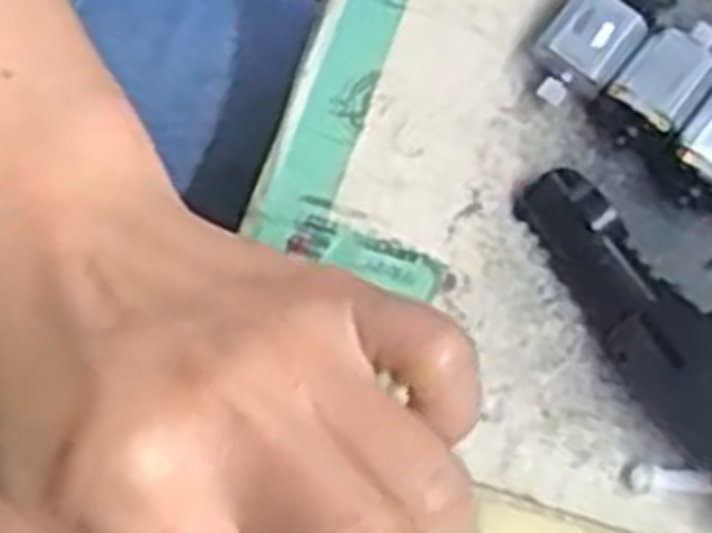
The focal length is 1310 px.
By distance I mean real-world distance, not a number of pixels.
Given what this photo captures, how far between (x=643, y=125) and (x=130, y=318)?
12.4 centimetres

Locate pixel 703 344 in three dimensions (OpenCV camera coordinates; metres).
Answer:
(0.074, 0.017, 0.274)

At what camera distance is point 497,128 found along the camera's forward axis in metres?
0.306

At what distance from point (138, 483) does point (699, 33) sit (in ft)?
0.547

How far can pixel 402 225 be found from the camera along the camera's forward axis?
0.987 feet

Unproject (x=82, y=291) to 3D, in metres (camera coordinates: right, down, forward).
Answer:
(-0.048, 0.005, 0.241)

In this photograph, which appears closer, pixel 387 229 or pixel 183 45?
pixel 387 229

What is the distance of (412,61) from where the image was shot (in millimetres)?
312

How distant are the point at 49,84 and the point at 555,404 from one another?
12.5 centimetres

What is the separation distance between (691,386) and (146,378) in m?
0.117

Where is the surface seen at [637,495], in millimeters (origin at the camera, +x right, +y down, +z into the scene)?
(61, 50, 278)

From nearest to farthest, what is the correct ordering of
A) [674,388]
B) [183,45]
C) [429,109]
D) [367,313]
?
[367,313]
[674,388]
[429,109]
[183,45]

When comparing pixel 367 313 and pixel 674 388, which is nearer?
pixel 367 313

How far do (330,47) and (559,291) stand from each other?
0.081m

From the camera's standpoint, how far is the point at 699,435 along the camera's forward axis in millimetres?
271

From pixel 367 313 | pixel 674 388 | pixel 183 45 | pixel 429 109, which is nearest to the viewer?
pixel 367 313

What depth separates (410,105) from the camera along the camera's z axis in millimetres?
308

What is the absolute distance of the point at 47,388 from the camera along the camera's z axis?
0.754 ft

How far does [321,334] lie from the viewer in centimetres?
23.4

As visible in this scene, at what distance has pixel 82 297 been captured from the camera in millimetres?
239

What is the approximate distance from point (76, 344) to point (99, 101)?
0.063 m

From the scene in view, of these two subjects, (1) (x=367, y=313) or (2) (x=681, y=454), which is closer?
(1) (x=367, y=313)

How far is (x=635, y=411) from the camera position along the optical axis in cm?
28.3
